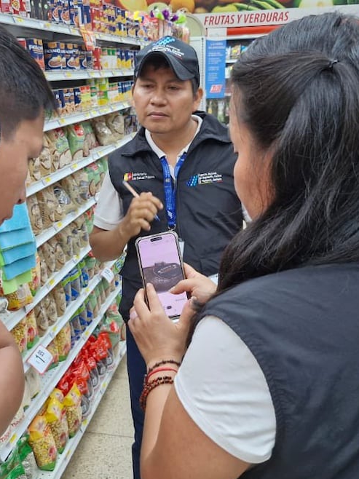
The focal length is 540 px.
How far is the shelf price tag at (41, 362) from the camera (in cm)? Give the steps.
Opposite edges: (49, 350), (34, 368)
True size ≈ 11.6 cm
Size in the image = √((49 - 34)² + (368 - 350)²) = 23 px
Distance from the camera = focal length · true size / size in the image = 540 · 11.6 / 23 = 272.3 cm
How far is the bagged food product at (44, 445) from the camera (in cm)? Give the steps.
Opposite edges: (34, 418), (53, 469)
True size ≈ 28.3 cm
Size in the image = √((53 - 34)² + (469 - 418)²) = 54 px
Distance from the camera = focal length · true size / size in the image = 540 · 28.3 / 54 = 283.0 cm
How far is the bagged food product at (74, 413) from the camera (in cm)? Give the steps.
Opposite edges: (72, 384), (75, 434)
True size ≈ 29.0 cm
Size in the image = √((75 - 72)² + (434 - 384)²) = 50 px
Distance from the camera = focal length · true size / size in the image = 540 · 29.0 / 50 = 313.2 cm
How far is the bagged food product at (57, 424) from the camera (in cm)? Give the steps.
Opposite edges: (53, 390), (61, 451)
True size ≈ 34.2 cm
Size in the image = √((61 - 53)² + (451 - 390)²) = 62 px
Distance from the camera = focal length · true size / size in the image = 540 · 34.2 / 62 = 297.9 cm
